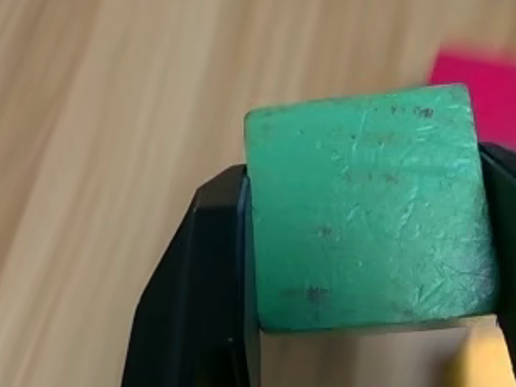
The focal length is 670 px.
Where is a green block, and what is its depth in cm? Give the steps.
Location: (369, 207)
Edge pixels: (353, 96), (381, 326)
Size in pixels = sqrt((381 - 353)**2 + (326 - 96)**2) = 232 px
Real size ~ 4.1 cm
Depth = focal length * real size / size in pixels = 670 * 4.1 / 232 = 11.8 cm
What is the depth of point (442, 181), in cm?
11.6
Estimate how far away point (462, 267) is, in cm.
11.2
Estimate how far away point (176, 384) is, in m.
0.08
